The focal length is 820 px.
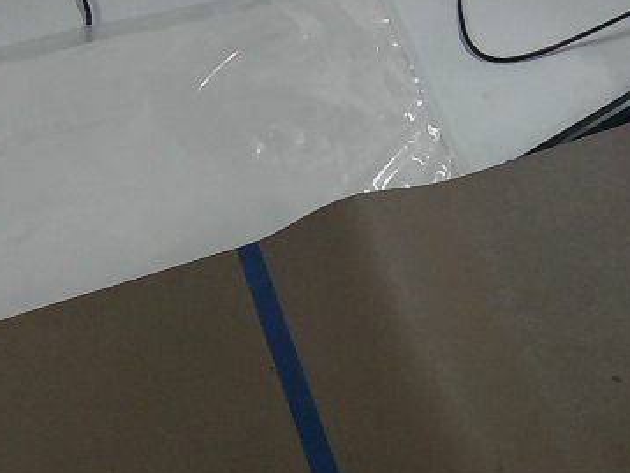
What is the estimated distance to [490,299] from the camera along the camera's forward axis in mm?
342

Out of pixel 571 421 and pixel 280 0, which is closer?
pixel 571 421

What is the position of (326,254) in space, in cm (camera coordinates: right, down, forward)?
(0.5, 0.8, 36.0)

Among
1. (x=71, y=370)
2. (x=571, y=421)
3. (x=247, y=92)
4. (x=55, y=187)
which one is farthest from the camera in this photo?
(x=247, y=92)

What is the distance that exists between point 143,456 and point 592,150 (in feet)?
0.793

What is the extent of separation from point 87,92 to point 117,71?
2.6 centimetres

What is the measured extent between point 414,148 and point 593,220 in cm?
18.5

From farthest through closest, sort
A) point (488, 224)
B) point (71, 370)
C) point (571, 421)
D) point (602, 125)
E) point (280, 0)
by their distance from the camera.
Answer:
point (280, 0), point (602, 125), point (488, 224), point (71, 370), point (571, 421)

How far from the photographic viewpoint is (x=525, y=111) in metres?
0.541

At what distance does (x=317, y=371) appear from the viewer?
1.082 ft

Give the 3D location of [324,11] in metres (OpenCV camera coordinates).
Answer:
(0.007, -0.162, 0.605)

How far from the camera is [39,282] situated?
488 mm

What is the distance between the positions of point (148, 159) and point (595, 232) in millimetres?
296

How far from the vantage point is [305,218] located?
1.212ft

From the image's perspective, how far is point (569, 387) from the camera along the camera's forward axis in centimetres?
31.7

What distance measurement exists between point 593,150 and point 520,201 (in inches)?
1.82

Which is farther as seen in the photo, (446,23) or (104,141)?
(446,23)

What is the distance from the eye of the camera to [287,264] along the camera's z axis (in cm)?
36.0

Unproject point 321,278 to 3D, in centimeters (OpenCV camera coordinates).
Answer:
(0.3, 1.8, 35.4)

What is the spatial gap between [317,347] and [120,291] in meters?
0.092

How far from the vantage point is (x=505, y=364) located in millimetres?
325

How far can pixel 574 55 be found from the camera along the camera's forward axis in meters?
0.565

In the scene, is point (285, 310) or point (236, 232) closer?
point (285, 310)
